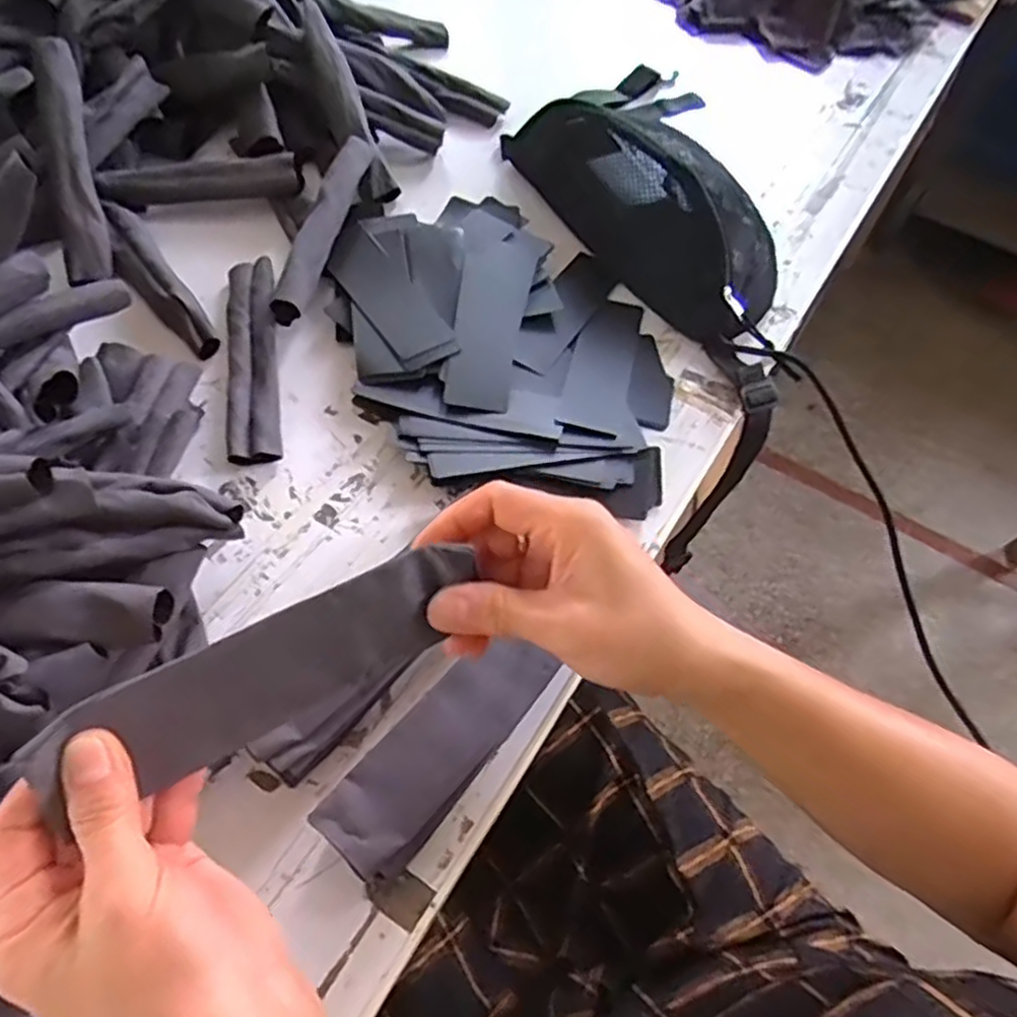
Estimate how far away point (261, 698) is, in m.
0.28
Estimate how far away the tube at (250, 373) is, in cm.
53.8
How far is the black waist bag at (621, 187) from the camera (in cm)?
61.2
